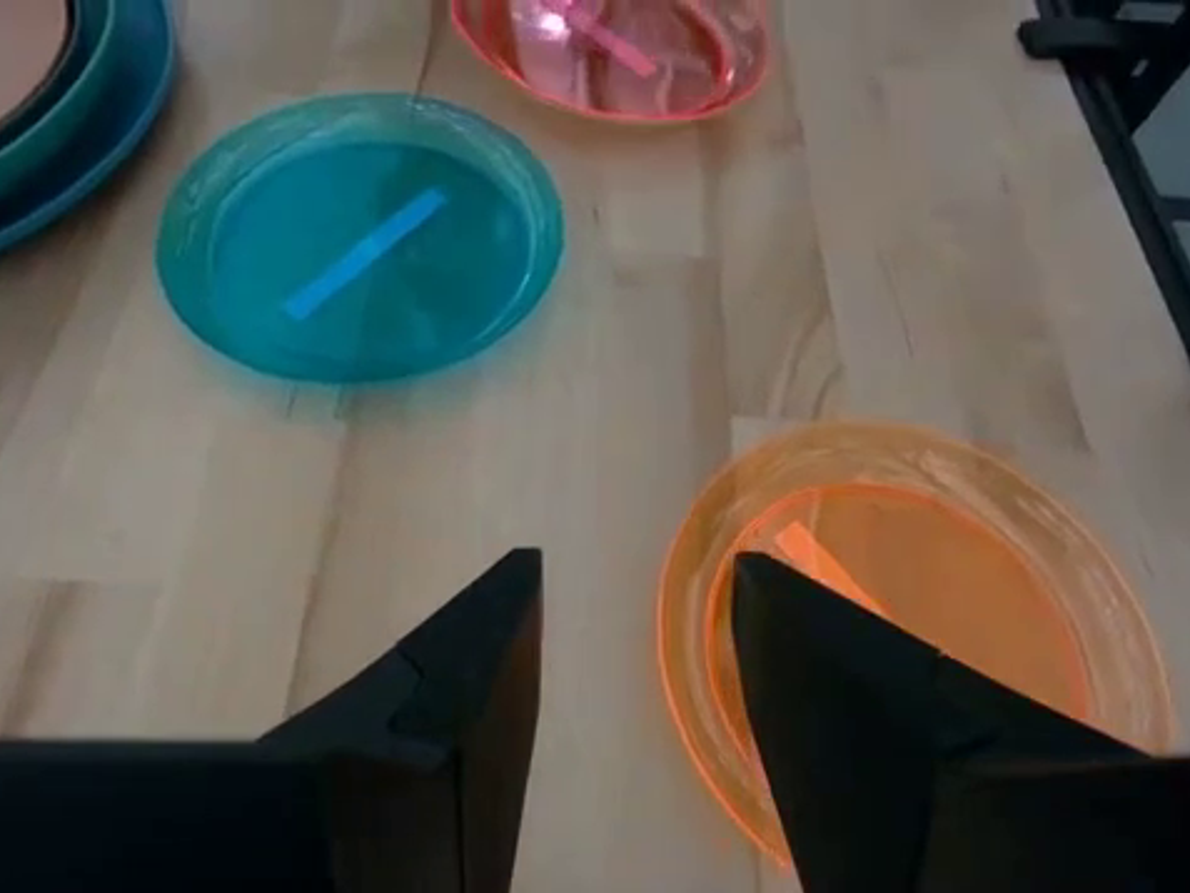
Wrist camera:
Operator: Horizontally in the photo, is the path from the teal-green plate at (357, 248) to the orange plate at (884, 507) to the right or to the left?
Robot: Right
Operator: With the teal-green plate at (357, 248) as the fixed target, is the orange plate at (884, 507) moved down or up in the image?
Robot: Up
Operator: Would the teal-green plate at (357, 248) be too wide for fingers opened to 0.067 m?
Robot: Yes
